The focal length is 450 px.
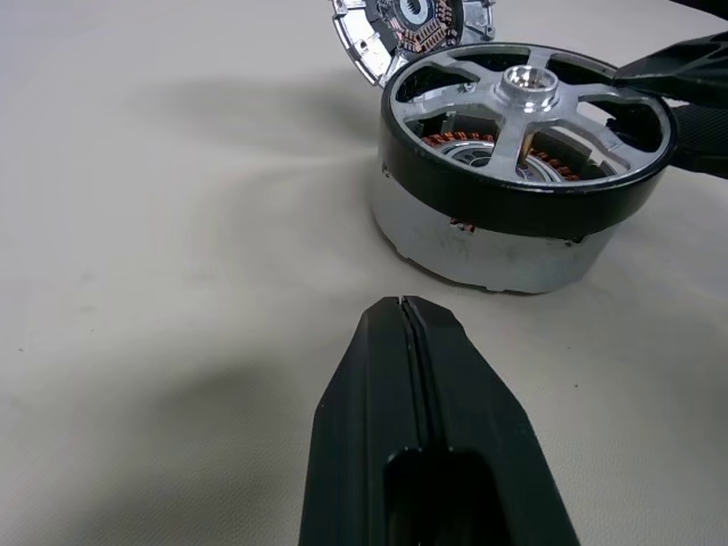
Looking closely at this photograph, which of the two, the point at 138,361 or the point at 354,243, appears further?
the point at 354,243

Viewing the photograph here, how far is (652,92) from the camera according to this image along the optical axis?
0.452 ft

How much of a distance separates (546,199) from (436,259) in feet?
0.139

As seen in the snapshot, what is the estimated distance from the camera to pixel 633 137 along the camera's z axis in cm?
14.4

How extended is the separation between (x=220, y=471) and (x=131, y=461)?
2.1 centimetres

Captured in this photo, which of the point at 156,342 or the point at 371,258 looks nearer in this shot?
the point at 156,342

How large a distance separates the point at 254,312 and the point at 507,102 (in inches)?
4.07

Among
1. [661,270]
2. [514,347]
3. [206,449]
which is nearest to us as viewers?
[206,449]

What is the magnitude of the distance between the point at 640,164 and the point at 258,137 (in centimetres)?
15.7

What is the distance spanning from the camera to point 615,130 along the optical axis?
0.147 metres

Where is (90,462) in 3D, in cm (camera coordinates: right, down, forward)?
(-6.3, 4.3, 10.2)

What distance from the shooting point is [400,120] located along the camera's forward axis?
136mm

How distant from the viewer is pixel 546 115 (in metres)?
0.139

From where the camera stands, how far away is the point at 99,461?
0.337 ft

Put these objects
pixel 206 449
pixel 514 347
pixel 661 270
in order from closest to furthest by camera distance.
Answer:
pixel 206 449 < pixel 514 347 < pixel 661 270

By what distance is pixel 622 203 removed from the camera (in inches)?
4.96

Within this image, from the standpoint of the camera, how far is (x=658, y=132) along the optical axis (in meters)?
0.134

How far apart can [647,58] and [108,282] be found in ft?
0.614

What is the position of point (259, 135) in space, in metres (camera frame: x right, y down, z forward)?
(-0.049, -0.066, 0.210)

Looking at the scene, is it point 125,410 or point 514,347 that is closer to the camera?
point 125,410

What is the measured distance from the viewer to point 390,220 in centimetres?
15.6

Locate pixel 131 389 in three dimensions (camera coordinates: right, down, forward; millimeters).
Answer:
(-61, 30, 116)

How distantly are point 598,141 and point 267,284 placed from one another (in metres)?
0.113
